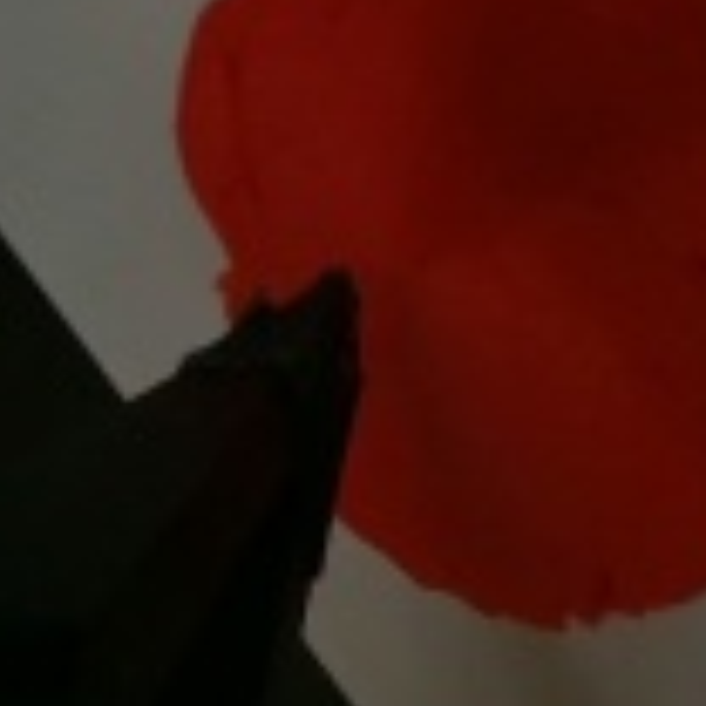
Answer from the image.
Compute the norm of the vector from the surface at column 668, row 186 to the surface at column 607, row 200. 0.3 inches
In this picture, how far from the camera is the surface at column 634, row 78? 5.1 inches
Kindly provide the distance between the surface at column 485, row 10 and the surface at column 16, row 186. 3.9 inches
